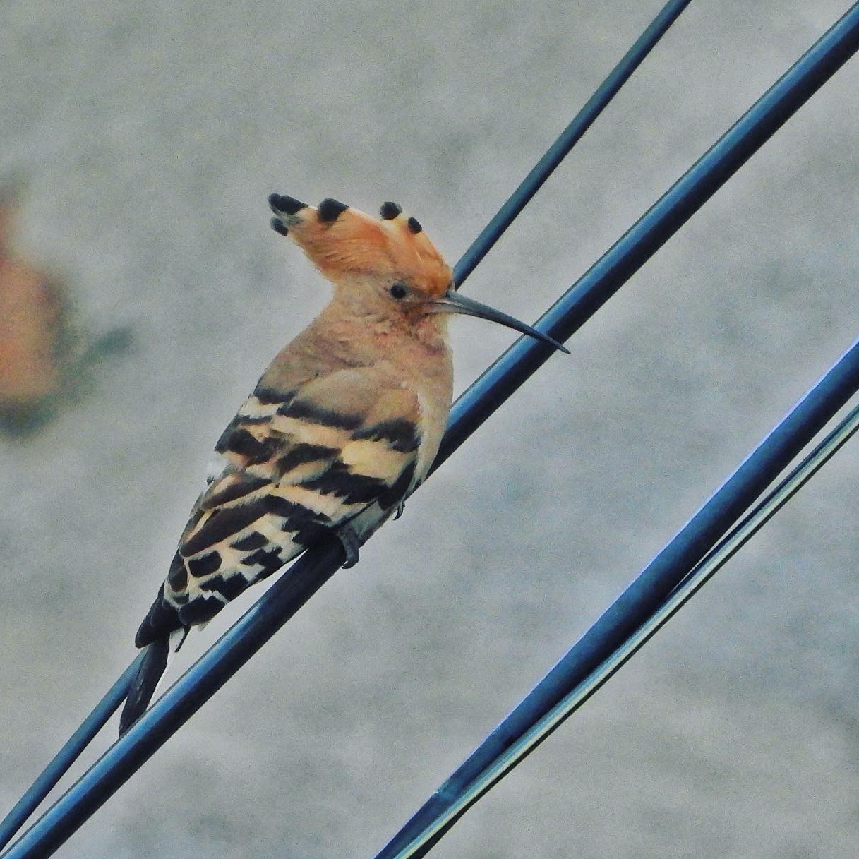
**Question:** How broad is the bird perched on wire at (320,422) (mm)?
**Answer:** About 72 millimetres

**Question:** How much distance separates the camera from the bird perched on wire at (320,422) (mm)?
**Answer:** About 882 millimetres

